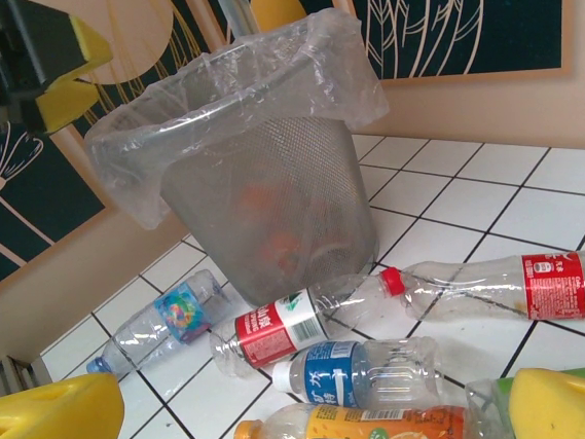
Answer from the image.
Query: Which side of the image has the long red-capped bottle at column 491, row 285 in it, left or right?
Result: right
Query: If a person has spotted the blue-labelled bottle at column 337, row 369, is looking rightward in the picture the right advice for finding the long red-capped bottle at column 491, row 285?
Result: yes
